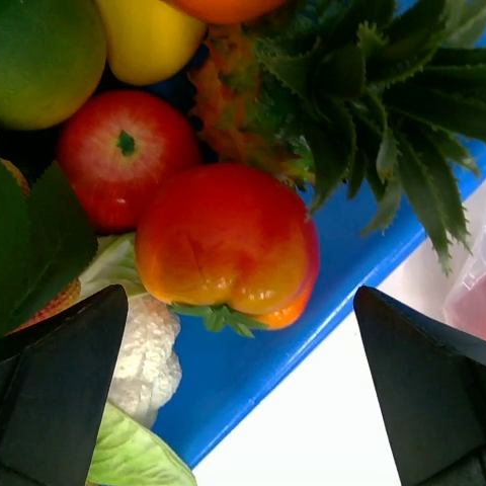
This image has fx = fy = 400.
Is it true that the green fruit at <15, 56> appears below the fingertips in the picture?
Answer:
No.
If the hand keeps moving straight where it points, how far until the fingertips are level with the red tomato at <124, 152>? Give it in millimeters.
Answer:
73 mm forward.
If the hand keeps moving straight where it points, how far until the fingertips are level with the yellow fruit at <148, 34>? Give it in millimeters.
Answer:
101 mm forward.
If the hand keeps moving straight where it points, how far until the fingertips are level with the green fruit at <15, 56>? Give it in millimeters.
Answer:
67 mm forward.
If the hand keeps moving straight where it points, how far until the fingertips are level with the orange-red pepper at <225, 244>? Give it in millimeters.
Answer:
14 mm forward.
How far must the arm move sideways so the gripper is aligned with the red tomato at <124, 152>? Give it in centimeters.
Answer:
It comes to 5.8 cm left.
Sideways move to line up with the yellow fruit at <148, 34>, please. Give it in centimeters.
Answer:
Probably 4.3 cm left.
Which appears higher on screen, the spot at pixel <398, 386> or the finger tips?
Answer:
The finger tips are higher in the picture.
